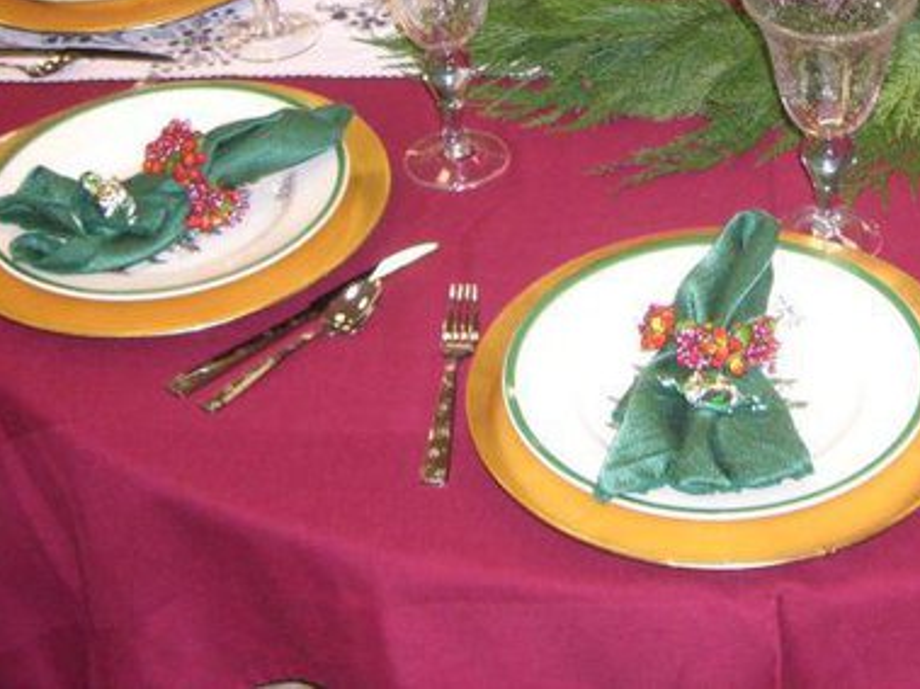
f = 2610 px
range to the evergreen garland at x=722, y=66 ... 6 ft
